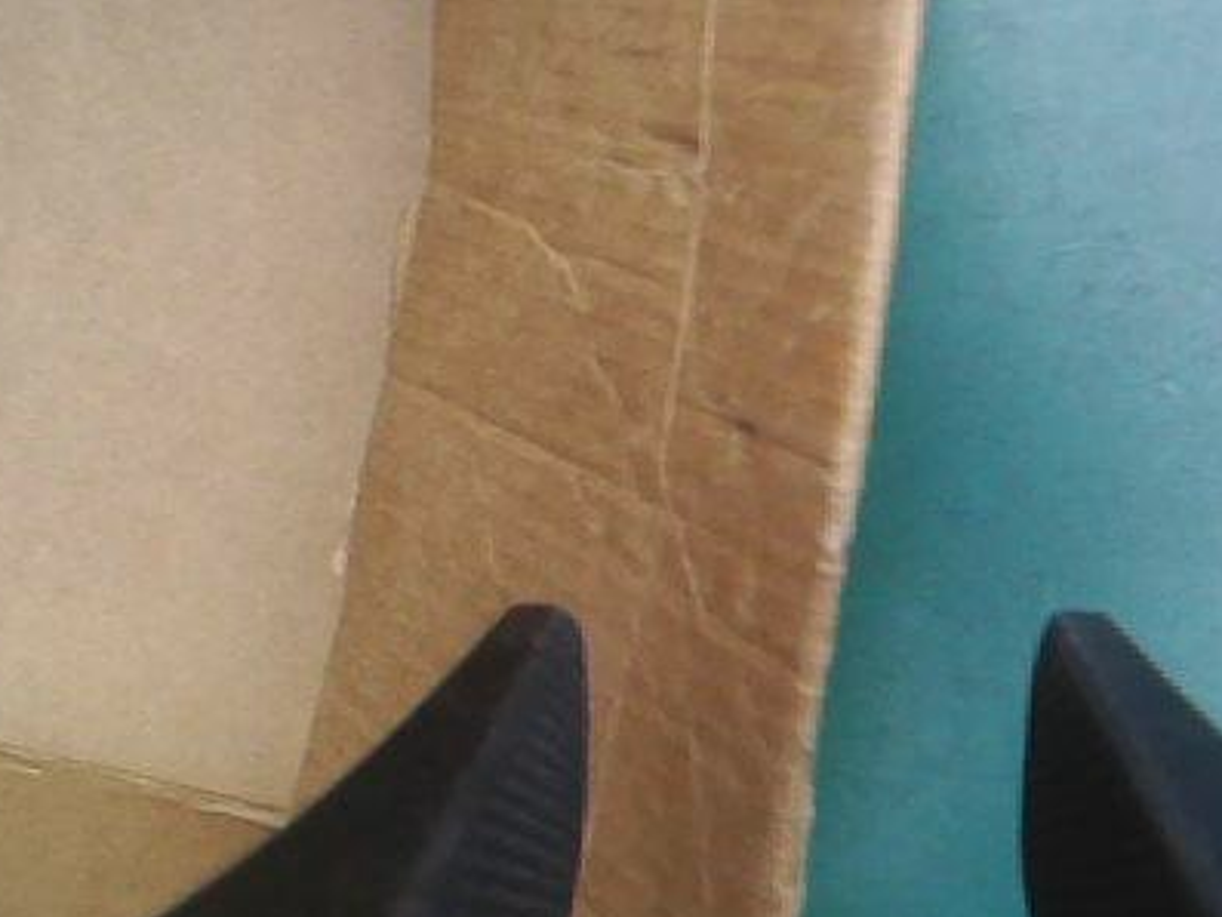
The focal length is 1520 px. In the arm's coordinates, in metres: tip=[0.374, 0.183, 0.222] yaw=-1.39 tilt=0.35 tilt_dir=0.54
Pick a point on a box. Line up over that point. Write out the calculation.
Box: pixel (241, 367)
Going straight down, the gripper lands at: (896, 483)
Error right in the picture ≈ -0.112 m
Error up in the picture ≈ 0.018 m
Picture right, in the arm's axes = (cos(yaw), sin(yaw)) = (cos(-1.39), sin(-1.39)) = (0.180, -0.984)
Picture up, in the arm's axes = (-sin(yaw), cos(yaw)) = (0.984, 0.180)
Move = error right * picture right + error up * picture up = -0.112 * (0.180, -0.984) + 0.018 * (0.984, 0.180) = (-0.002, 0.113) m
Goal = tip + move = (0.374, 0.183) + (-0.002, 0.113) = (0.372, 0.296) m
Distance to move = sqrt((-0.002)^2 + 0.113^2) = 0.113 m
Lined up already (within 0.02 m)? 0.113 >= 0.02, so no
